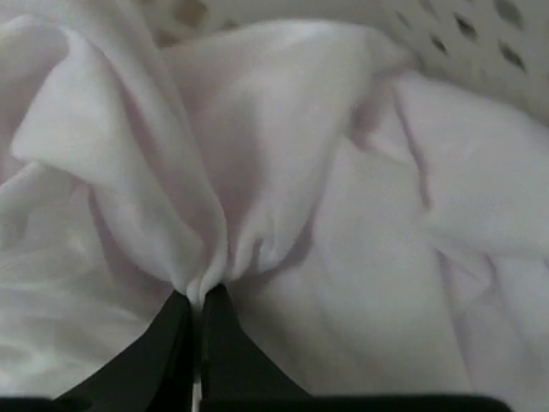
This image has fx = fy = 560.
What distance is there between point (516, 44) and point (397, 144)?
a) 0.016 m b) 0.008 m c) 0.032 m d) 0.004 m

c

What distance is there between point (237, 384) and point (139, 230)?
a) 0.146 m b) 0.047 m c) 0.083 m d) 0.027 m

b

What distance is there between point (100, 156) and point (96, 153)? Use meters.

0.001 m

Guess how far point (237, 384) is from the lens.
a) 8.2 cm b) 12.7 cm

a

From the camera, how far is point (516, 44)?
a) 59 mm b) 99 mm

b

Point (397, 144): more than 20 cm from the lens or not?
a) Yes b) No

b

